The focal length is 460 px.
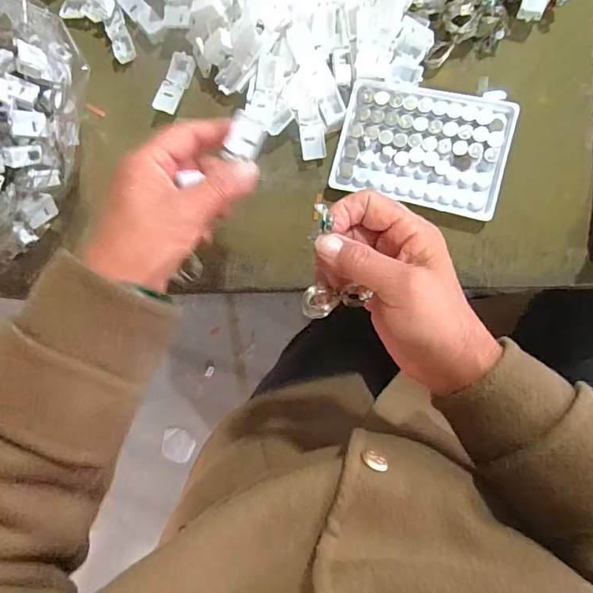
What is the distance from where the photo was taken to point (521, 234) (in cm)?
36.2

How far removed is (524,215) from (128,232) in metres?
0.294

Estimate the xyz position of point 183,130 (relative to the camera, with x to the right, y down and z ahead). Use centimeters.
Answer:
(-7.2, -10.6, 29.0)

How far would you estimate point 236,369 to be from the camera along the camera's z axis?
1.090m

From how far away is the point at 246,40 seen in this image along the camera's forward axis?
14.41 inches

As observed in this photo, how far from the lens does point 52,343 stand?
240 millimetres

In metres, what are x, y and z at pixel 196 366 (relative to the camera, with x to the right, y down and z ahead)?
(-0.242, 0.168, 1.095)

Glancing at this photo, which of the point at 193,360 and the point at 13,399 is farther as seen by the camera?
the point at 193,360

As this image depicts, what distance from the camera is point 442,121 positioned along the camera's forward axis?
0.364m

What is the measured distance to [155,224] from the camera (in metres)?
0.258

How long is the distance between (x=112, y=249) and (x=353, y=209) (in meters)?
0.142

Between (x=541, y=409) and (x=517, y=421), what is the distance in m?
0.014

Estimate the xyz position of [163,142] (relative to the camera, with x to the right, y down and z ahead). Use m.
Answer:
(-0.083, -0.096, 0.282)

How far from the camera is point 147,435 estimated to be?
1.081m

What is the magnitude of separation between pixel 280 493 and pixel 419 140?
0.913 feet

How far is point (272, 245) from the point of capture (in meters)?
0.385

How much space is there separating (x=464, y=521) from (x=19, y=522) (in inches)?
9.72

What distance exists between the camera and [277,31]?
14.56 inches

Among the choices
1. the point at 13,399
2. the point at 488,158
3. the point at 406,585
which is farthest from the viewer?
the point at 488,158

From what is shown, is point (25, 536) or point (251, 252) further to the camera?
point (251, 252)

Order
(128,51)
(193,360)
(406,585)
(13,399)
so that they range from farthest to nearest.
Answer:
(193,360) > (128,51) > (13,399) > (406,585)

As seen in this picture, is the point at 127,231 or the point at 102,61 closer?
the point at 127,231

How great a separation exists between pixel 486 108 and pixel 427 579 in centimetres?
32.6
